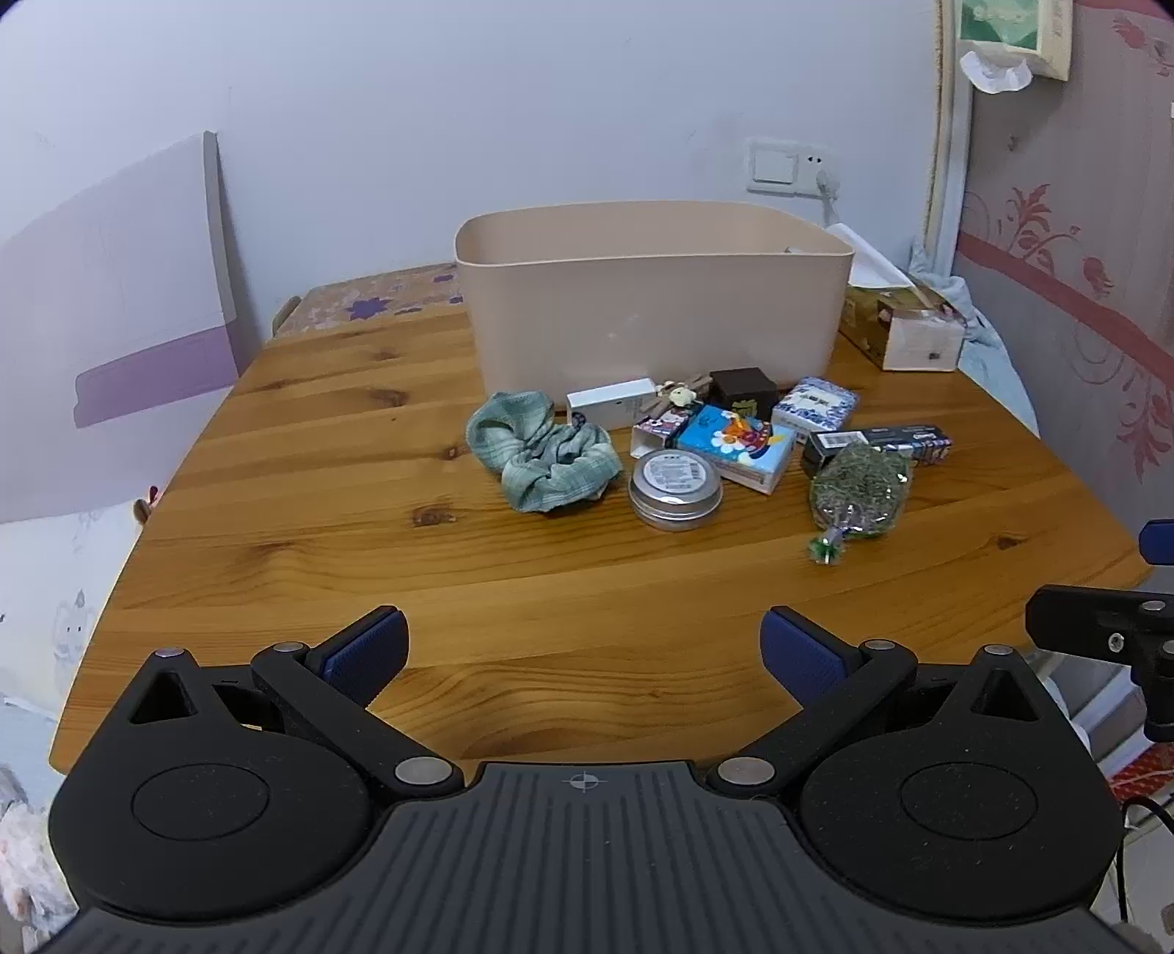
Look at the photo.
Input: The round tin at (676, 489) stays where it is. Does the beige bin at (654, 301) need to move up or down in the image to get there?
Output: down
Input: Which direction, right or left, would a robot push the black cube at (743, 390) to get it to the purple-and-white board at (125, 338)?
Output: left
Input: The purple-and-white board at (125, 338) stays put; if you carried the round tin at (676, 489) there, would you move it right or left across the image?
Output: left
Input: Taking the purple-and-white board at (125, 338) as the reference, is the blue cartoon box at (738, 445) closer or farther from the camera's point of view?
Output: closer
